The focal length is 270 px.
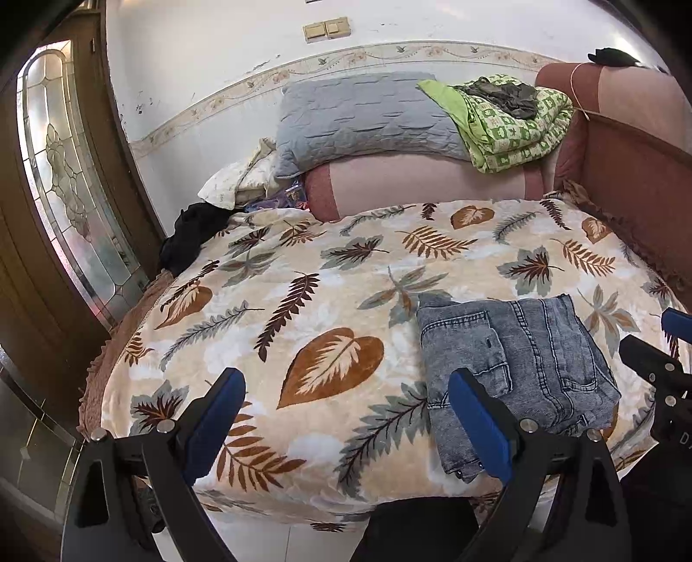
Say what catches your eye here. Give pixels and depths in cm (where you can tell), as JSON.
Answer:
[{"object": "green patterned quilt", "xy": [510, 126], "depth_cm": 49.4}, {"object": "wooden door", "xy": [52, 195]}, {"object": "pink bolster", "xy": [424, 182], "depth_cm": 70.5}, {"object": "grey pillow", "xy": [368, 117], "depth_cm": 63.7}, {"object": "leaf-print blanket", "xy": [303, 303], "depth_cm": 47.8}, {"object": "black garment", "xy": [195, 234], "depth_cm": 75.3}]

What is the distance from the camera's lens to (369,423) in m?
0.279

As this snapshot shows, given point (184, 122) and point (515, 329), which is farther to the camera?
point (184, 122)

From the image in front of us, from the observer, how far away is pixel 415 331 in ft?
1.217

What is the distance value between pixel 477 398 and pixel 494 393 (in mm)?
180

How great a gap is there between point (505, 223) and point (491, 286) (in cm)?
27.3

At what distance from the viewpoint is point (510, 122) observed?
1.623 ft

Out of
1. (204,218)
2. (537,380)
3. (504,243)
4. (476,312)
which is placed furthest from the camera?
(204,218)

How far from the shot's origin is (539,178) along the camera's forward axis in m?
0.639

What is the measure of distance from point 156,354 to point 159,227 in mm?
982

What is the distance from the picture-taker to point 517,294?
0.380 m

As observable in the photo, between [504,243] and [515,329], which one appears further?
[504,243]

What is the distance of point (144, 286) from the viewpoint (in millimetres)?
1001

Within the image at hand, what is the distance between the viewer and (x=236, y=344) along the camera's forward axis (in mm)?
414

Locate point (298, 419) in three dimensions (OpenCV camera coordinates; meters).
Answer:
(-0.057, 0.149, 0.296)

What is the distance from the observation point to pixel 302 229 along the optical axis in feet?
2.436

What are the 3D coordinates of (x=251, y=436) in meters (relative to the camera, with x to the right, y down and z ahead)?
(-0.117, 0.174, 0.287)

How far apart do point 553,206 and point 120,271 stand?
1681 mm
